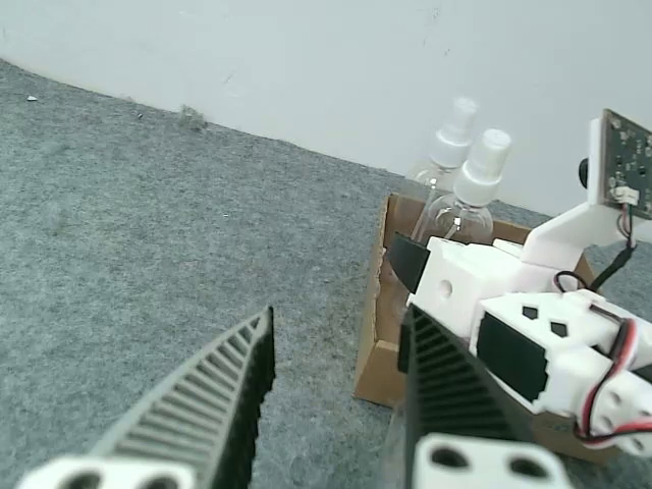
> Can you tell me which is farther away, the spot at <454, 80> or the spot at <223, 442>? Reply in plain English.
The spot at <454, 80>, I'd say.
> The spot at <279, 83> — depth, in centimetres? Reply in plain English.
Somewhere near 45.2 centimeters.
> Where along the depth axis is the spot at <243, 151>, counting from the camera, in centimetres? Reply in plain English.
The camera is 45.7 centimeters from the spot at <243, 151>.
> distance from camera to the spot at <437, 210>, in centimetres? Reply in plain English.
About 28.6 centimeters from the camera.
> In terms of distance to the camera, which is greater: the spot at <202, 291> or the spot at <366, 78>? Reply in plain English.
The spot at <366, 78> is further away.
